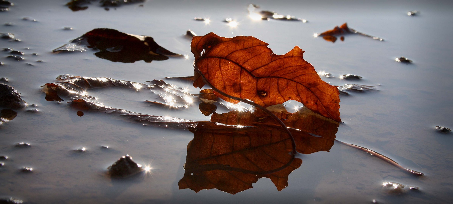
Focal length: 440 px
| the small stone at 124,167 depth | 21.1 cm |
| range to the brown autumn leaf at 261,73 | 26.7 cm |
| extra camera distance the spot at pixel 266,64 compared to the spot at pixel 41,140 | 3.7 cm |
| the spot at pixel 274,97 camera range | 27.3 cm |
